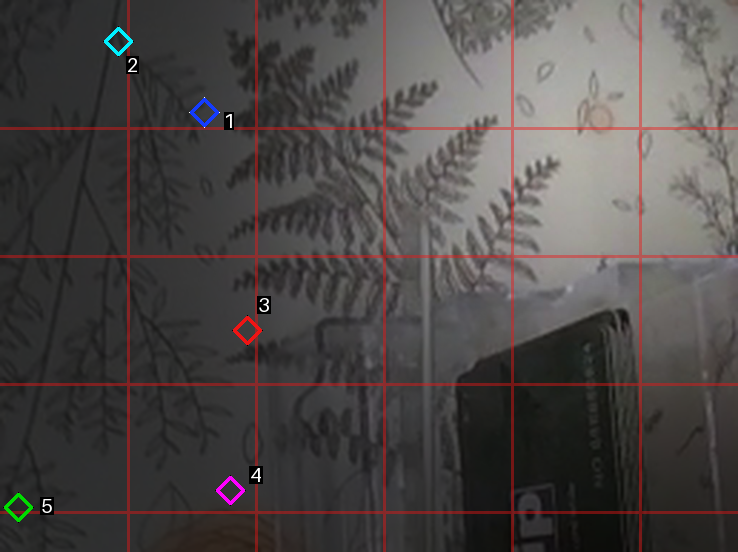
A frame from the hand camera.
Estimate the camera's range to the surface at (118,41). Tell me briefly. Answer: That's 27.9cm.
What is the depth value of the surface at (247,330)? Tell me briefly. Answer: Depth: 26.6cm.
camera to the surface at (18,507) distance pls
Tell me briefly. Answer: 24.3cm from the camera.
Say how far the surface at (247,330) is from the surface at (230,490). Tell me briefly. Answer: Roughly 3.8cm in a straight line.
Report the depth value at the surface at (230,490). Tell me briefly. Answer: Somewhere near 25.5cm.
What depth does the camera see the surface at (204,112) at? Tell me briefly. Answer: Maybe 27.9cm.
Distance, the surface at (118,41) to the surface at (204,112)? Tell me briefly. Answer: Looks like 2.6cm.
